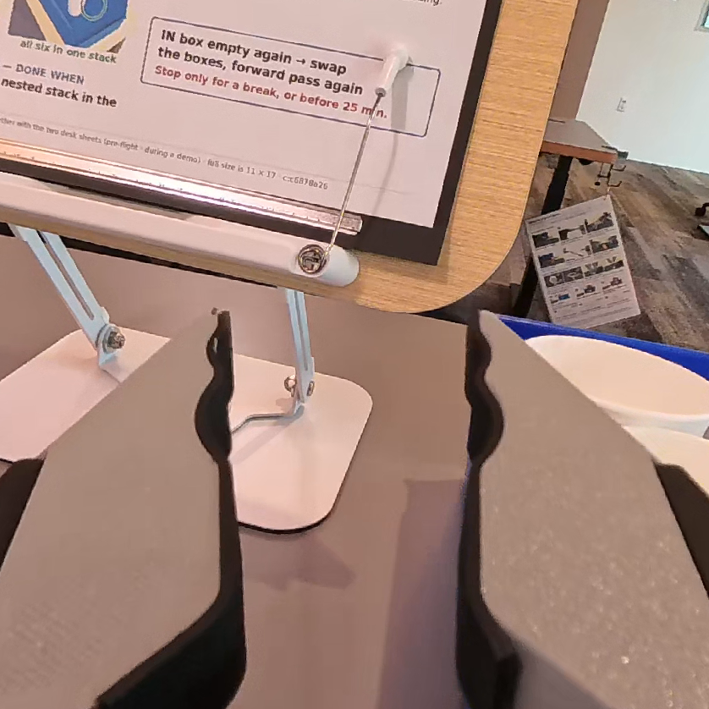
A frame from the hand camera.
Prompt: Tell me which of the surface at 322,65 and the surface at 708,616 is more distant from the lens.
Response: surface at 322,65

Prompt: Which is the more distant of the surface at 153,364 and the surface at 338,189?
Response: surface at 338,189

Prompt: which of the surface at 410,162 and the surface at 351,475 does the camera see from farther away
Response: surface at 351,475

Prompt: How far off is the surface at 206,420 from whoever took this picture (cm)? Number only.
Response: 10

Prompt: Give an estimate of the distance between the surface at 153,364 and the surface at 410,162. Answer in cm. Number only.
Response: 20

